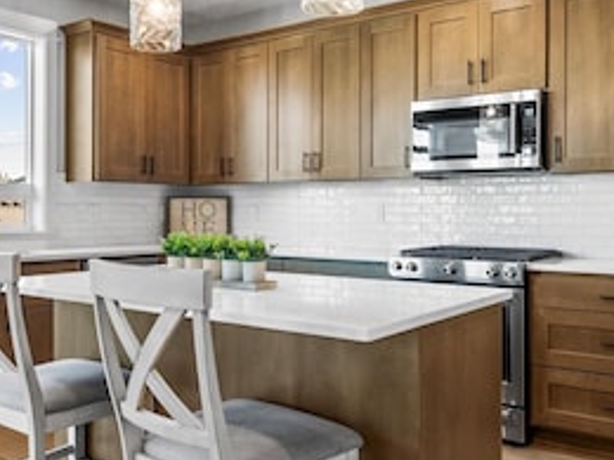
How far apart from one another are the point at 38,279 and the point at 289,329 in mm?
1291

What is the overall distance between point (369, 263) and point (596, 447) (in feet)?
5.42

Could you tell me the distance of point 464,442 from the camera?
7.23 feet

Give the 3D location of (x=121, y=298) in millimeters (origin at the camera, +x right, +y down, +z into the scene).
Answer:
(-465, 171, 1826)

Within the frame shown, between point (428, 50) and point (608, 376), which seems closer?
point (608, 376)

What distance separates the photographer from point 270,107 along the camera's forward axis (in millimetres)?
5150

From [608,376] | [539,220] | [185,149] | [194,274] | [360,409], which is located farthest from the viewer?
[185,149]

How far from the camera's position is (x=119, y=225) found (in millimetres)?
5410

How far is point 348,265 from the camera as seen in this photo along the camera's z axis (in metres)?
4.67

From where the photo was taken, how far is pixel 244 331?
239cm

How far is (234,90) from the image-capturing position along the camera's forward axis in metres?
5.35

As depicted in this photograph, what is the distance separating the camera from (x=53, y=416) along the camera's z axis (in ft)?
7.49

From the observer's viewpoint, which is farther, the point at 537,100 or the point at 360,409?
the point at 537,100

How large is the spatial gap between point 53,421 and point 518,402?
7.76ft

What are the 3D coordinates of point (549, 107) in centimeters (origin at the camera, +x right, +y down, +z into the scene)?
(130, -67, 402)

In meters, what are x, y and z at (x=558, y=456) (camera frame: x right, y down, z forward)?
(1.21, 1.10, 3.64)

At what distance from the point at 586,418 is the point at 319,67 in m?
2.69

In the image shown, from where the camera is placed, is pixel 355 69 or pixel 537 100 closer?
pixel 537 100

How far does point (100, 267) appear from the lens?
1.84 m

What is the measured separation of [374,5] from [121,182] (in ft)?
7.05

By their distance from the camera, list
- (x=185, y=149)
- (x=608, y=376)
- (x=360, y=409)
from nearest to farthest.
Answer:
(x=360, y=409) < (x=608, y=376) < (x=185, y=149)

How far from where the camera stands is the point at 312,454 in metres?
1.86

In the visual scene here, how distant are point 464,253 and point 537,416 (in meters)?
0.97
